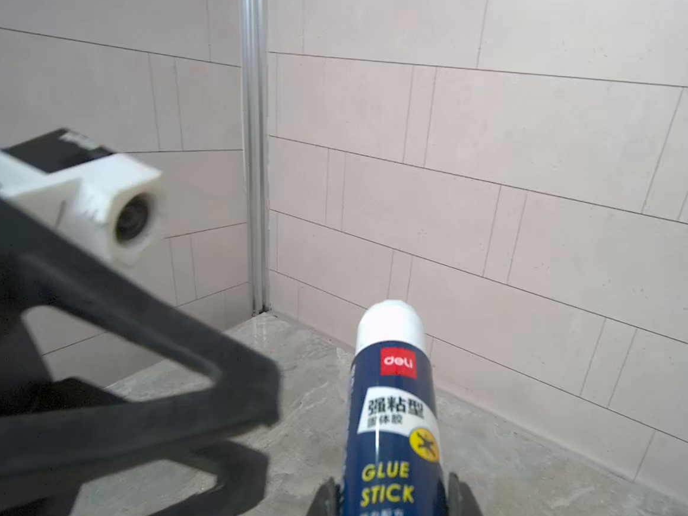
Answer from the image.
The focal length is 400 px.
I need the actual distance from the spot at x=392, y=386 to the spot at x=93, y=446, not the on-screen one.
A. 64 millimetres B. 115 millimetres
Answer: A
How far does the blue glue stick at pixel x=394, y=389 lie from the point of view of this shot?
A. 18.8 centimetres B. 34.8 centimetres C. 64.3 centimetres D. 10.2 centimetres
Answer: D
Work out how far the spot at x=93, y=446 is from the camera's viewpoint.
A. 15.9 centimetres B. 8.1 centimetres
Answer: B
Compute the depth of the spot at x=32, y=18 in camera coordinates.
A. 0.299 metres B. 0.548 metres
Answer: B
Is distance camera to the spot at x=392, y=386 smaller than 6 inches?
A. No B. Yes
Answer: B
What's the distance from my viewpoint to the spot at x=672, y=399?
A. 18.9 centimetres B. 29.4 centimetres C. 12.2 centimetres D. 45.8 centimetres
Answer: D
